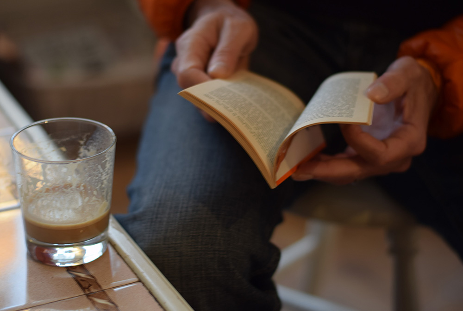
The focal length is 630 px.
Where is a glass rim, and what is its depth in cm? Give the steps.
Position in the image: (60, 120)
Edge pixels: (9, 143), (115, 135)
Size in pixels = √((115 - 9)² + (143 - 135)²) = 106 px
Real size ≈ 7.8 cm
Depth = focal length × real size / size in pixels = 630 × 7.8 / 106 = 46.4 cm
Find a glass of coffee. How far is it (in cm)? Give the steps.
Position in the image: (64, 188)
Edge pixels: (63, 119), (65, 266)
Size in pixels = √((65 - 63)² + (266 - 119)²) = 147 px
Real size ≈ 10.6 cm
Depth = focal length × real size / size in pixels = 630 × 10.6 / 147 = 45.4 cm
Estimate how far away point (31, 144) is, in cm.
46.7
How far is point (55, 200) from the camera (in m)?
0.447
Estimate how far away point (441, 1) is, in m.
0.688
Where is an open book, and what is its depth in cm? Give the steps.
Position in the image: (281, 115)
Edge pixels: (181, 96), (372, 114)
Size in pixels = √((372 - 181)² + (114 - 96)²) = 192 px
Real size ≈ 16.0 cm
Depth = focal length × real size / size in pixels = 630 × 16.0 / 192 = 52.5 cm
